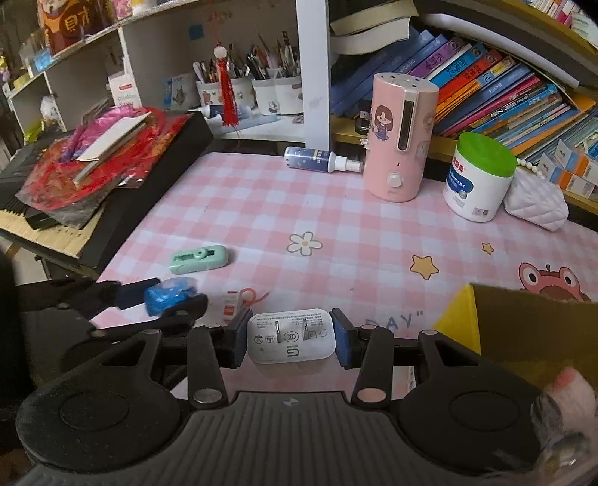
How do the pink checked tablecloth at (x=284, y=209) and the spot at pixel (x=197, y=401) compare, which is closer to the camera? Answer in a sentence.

Of the spot at pixel (x=197, y=401) and the pink checked tablecloth at (x=284, y=209), the one nearer the lens is the spot at pixel (x=197, y=401).

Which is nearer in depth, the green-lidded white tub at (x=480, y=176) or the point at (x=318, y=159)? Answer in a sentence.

Of the green-lidded white tub at (x=480, y=176) and the point at (x=318, y=159), the lower depth value goes to the green-lidded white tub.

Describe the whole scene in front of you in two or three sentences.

I am looking at a desk with a pink and white checked cover, with shelves of books and pen holders behind it. Several items stand or lie on the desk, including a pink cylinder and a white tub with a green lid. My dark gripper is in the foreground, with a small white object between its jaws.

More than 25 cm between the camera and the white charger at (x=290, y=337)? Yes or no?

No

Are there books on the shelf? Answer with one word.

Yes

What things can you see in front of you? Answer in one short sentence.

I can see a pink cylindrical device, a white tub, a bottle lying on its side, a white pouch, a yellow box, books and pen holders.

